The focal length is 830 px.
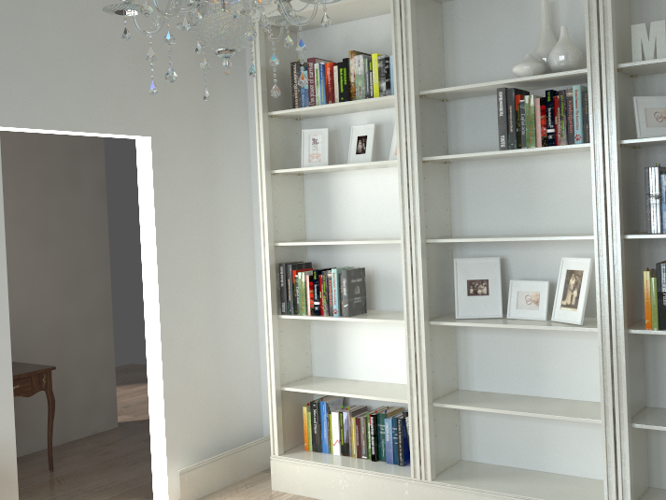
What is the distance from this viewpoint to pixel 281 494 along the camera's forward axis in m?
4.63

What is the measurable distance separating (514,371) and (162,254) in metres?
1.98

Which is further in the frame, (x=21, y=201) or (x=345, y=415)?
(x=21, y=201)

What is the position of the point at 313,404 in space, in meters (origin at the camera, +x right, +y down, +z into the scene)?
(-0.11, 0.87, 4.71)

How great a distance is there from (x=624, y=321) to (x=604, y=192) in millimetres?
554

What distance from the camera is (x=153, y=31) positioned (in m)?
2.18

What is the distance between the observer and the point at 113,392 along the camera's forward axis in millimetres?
6315

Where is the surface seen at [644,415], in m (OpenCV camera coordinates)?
(1.40, 0.74, 3.70)

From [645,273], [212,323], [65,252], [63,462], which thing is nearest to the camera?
[645,273]

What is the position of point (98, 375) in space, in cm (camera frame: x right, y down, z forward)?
(-174, 93, 620)

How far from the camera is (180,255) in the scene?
467 centimetres

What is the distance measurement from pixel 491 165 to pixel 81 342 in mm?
3409

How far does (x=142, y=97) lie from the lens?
14.6 ft

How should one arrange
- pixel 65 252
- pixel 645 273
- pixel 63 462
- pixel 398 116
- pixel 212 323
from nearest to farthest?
pixel 645 273 → pixel 398 116 → pixel 212 323 → pixel 63 462 → pixel 65 252

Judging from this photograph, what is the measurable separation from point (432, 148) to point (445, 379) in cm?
120

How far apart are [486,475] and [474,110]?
185 centimetres

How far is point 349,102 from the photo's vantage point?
4.32 metres

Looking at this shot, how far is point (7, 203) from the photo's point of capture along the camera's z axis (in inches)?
220

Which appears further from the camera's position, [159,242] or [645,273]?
[159,242]

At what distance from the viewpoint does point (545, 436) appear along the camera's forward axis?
13.6ft

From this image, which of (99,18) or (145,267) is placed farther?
(145,267)

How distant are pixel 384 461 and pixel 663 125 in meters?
2.24

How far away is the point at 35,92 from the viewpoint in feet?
12.8
